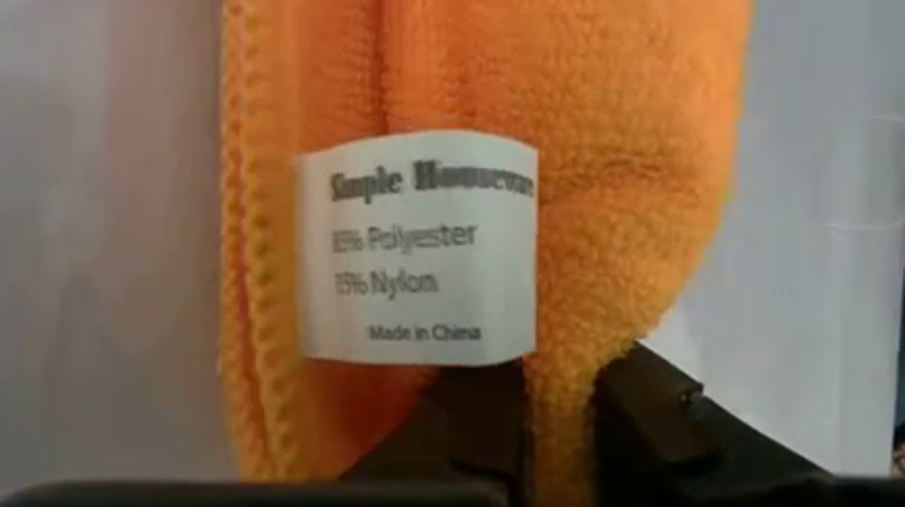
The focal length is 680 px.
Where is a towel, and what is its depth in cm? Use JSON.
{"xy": [514, 84], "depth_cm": 8.7}
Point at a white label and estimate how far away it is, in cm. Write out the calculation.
Location: (421, 248)
Edge pixels: (298, 249), (535, 249)
Size in the image = 535 - 298 = 237 px
True size ≈ 3.0 cm
Distance = focal length * true size / size in the image = 680 * 3.0 / 237 = 8.6 cm
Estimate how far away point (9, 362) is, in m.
0.07
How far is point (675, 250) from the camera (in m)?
0.09
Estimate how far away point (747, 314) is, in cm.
17.0
